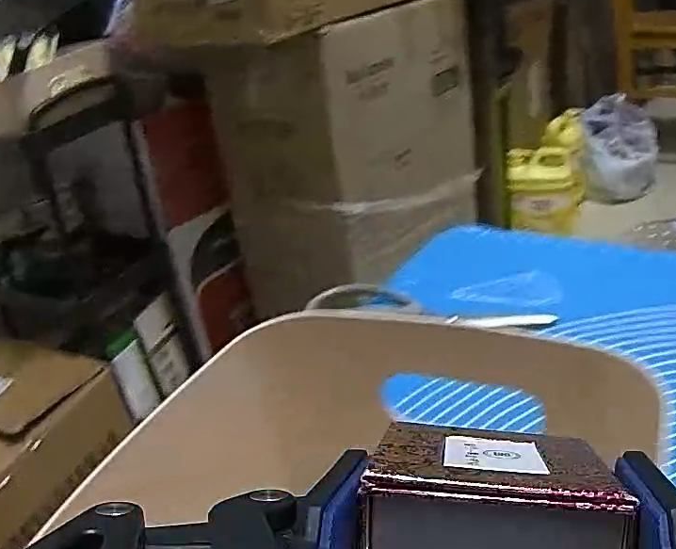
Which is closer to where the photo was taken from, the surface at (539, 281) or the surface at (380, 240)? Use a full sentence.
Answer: Of the surface at (539, 281) and the surface at (380, 240), the shallower in depth is the surface at (539, 281).
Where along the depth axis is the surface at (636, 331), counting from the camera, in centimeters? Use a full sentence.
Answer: Looking through the camera, the surface at (636, 331) is about 48.0 cm away.
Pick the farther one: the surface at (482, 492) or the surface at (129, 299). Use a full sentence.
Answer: Between the surface at (482, 492) and the surface at (129, 299), the greater distance from the camera belongs to the surface at (129, 299).
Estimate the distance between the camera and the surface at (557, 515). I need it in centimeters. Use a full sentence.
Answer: The surface at (557, 515) has a depth from the camera of 9.8 cm.
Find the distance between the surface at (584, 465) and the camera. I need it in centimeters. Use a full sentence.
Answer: Along the camera's viewing axis, the surface at (584, 465) is 11.4 cm out.
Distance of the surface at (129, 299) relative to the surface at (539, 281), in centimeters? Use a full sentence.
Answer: The real-world distance between the surface at (539, 281) and the surface at (129, 299) is approximately 75.5 cm.
